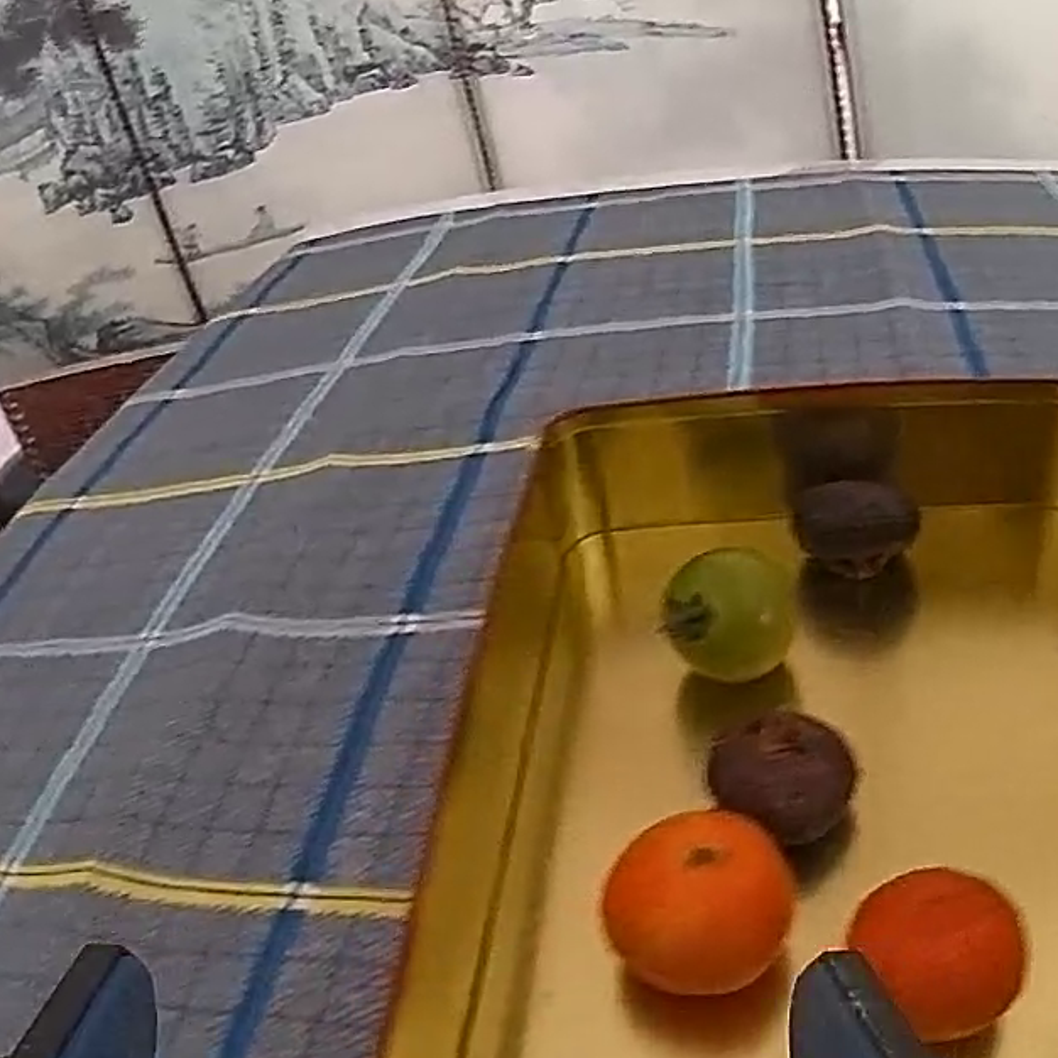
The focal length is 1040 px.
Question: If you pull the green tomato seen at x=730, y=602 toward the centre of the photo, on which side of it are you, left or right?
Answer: Left

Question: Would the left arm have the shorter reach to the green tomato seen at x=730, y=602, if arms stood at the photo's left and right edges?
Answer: No

